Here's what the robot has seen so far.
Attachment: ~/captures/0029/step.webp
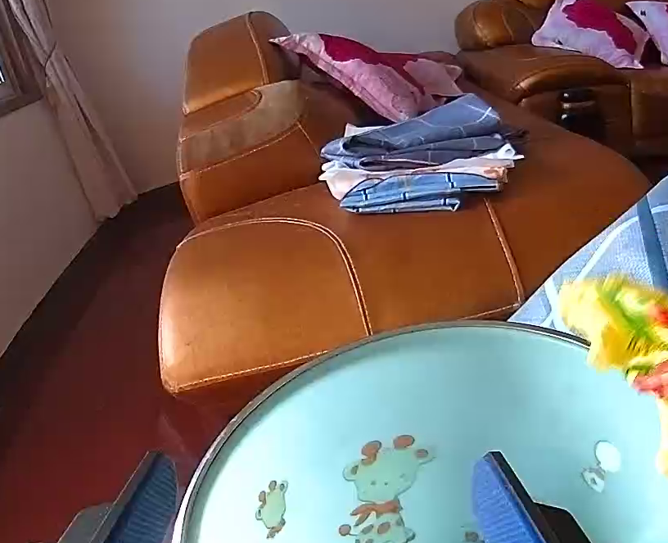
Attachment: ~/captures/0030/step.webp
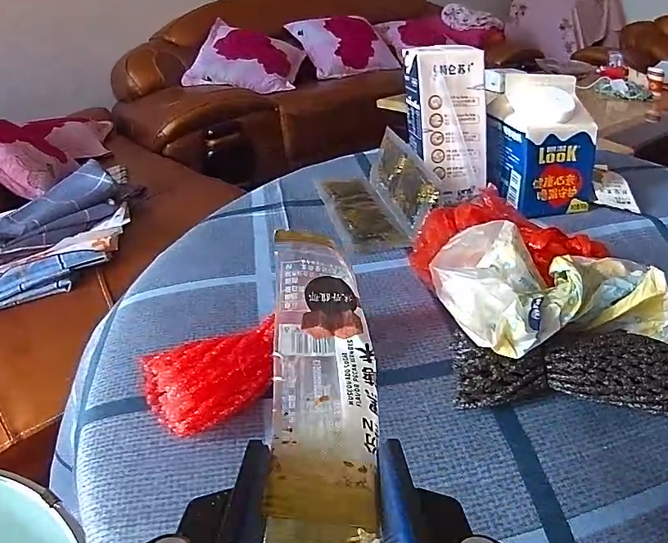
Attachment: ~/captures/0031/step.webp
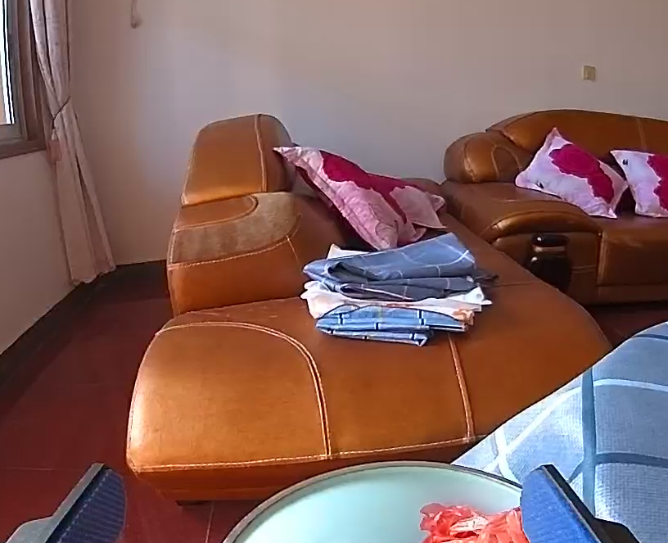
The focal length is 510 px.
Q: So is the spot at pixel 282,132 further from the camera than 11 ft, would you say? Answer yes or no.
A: no
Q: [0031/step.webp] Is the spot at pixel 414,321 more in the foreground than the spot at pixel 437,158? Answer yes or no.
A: yes
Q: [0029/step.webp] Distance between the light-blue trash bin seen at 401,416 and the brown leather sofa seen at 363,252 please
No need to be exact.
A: 2 ft
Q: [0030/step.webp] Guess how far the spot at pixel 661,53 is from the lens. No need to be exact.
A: 9 ft
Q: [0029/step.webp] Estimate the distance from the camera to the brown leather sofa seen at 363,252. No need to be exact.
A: 3 ft
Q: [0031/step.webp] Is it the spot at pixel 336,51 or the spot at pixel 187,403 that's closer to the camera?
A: the spot at pixel 187,403
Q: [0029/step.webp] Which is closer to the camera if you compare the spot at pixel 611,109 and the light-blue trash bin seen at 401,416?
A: the light-blue trash bin seen at 401,416
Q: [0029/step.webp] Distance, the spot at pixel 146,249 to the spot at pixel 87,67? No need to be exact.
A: 4 ft
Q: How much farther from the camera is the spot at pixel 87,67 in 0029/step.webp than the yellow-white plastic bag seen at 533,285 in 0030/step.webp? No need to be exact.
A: 7 ft
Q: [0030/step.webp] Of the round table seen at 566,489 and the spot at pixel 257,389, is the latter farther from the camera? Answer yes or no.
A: yes
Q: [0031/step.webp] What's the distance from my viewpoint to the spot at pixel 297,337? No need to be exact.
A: 3 ft
